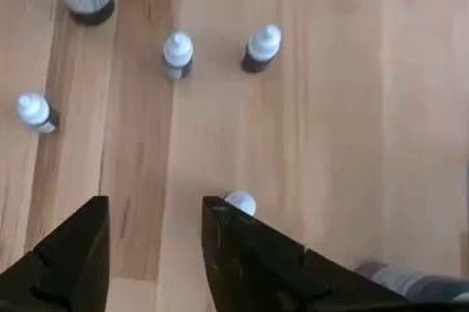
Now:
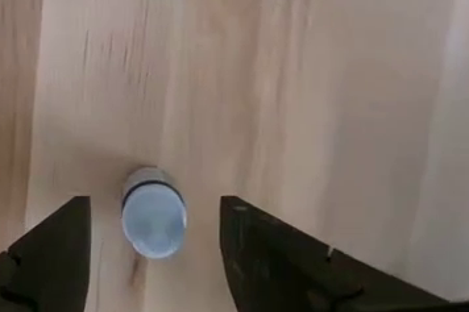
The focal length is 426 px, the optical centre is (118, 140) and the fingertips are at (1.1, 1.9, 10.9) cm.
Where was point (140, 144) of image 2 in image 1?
[225, 180]
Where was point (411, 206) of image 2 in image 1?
[380, 212]
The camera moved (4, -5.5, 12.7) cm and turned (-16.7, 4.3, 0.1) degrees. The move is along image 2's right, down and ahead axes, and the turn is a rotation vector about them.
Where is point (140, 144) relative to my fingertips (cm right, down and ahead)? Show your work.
In image 1: (225, 180)
Lens distortion: small
Without the rotation = (225, 180) rotated by (16.7, -4.3, -0.1) degrees = (193, 55)
Disparity in y = 55 − 144 = -89 px
Pixels from centre = 55 − 140 = -85 px
Depth = (focal length × move down − pixels from centre × move ahead) ÷ disparity = (426 × (-5.5) − (-85) × 12.7) ÷ (-89) = (-2343 − (-1079.5)) ÷ (-89) = -1263.5 ÷ (-89) = 14.2 cm
Right of the camera = (x − centre x) × depth ÷ focal length = (140 − 118) × 14.2 ÷ 426 = 0.7 cm
Down from the camera = (y − centre y) × depth ÷ focal length = (144 − 140) × 14.2 ÷ 426 = 0.1 cm
From the fingertips = (right, down, depth) − fingertips = (0.7, 0.1, 14.2) − (1.1, 1.9, 10.9) = (-0.4, -1.8, 3.3) cm
Between the fingers? no
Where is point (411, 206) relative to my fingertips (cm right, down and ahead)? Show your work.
In image 1: (380, 212)
Lens distortion: small
Without the rotation = (380, 212) rotated by (16.7, -4.3, -0.1) degrees = (336, 86)
Disparity in y = 86 − 206 = -120 px
Pixels from centre = 86 − 140 = -54 px
Depth = (focal length × move down − pixels from centre × move ahead) ÷ disparity = (426 × (-5.5) − (-54) × 12.7) ÷ (-120) = (-2343 − (-685.8)) ÷ (-120) = -1657.2 ÷ (-120) = 13.8 cm
Right of the camera = (x − centre x) × depth ÷ focal length = (411 − 118) × 13.8 ÷ 426 = 9.5 cm
Down from the camera = (y − centre y) × depth ÷ focal length = (206 − 140) × 13.8 ÷ 426 = 2.1 cm
From the fingertips = (right, down, depth) − fingertips = (9.5, 2.1, 13.8) − (1.1, 1.9, 10.9) = (8.4, 0.2, 2.9) cm
Between the fingers? no
